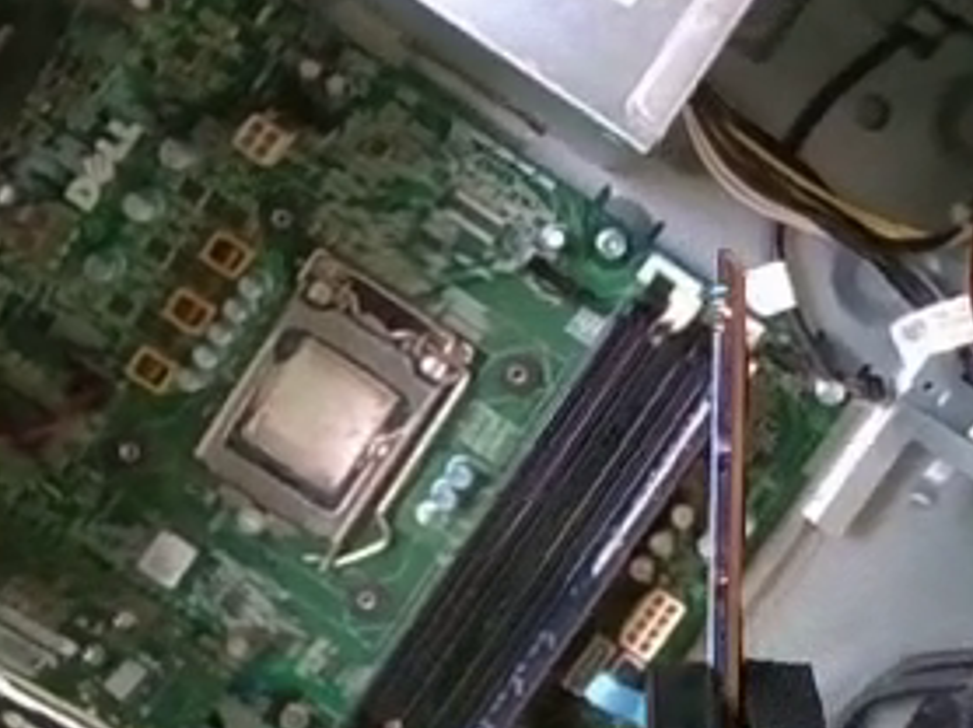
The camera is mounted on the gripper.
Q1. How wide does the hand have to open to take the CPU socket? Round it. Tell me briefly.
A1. Close to 5 centimeters.

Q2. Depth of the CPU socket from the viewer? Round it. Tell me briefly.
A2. That's 37 centimeters.

